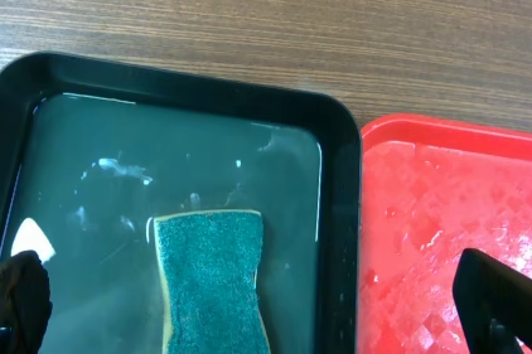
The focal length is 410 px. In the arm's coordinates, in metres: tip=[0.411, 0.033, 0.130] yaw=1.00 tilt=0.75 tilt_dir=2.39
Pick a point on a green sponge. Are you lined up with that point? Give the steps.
Green sponge: pixel (209, 239)
Spot straight below the gripper: (210, 257)
Error right in the picture ≈ 0.000 m
Error up in the picture ≈ 0.008 m
Picture right, in the arm's axes = (cos(yaw), sin(yaw)) = (cos(1.00), sin(1.00)) = (0.540, 0.841)
Picture up, in the arm's axes = (-sin(yaw), cos(yaw)) = (-0.841, 0.540)
Move = error right × picture right + error up × picture up = 0.000 × (0.540, 0.841) + 0.008 × (-0.841, 0.540) = (-0.007, 0.004) m
New position = tip + move = (0.411, 0.033) + (-0.007, 0.004) = (0.404, 0.037) m
Length of the move = √((-0.007)² + 0.004²) = 0.008 m
Lined up (within 0.02 m)? 0.008 < 0.02, so yes
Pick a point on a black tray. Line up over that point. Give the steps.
Black tray: pixel (47, 74)
Spot straight below the gripper: (210, 257)
Error right in the picture ≈ -0.089 m
Error up in the picture ≈ 0.090 m
Picture right, in the arm's axes = (cos(yaw), sin(yaw)) = (cos(1.00), sin(1.00)) = (0.540, 0.841)
Picture up, in the arm's axes = (-sin(yaw), cos(yaw)) = (-0.841, 0.540)
Move = error right × picture right + error up × picture up = -0.089 × (0.540, 0.841) + 0.090 × (-0.841, 0.540) = (-0.124, -0.026) m
New position = tip + move = (0.411, 0.033) + (-0.124, -0.026) = (0.287, 0.007) m
Length of the move = √((-0.124)² + (-0.026)²) = 0.127 m
Lined up already (within 0.02 m)? 0.127 ≥ 0.02, so no
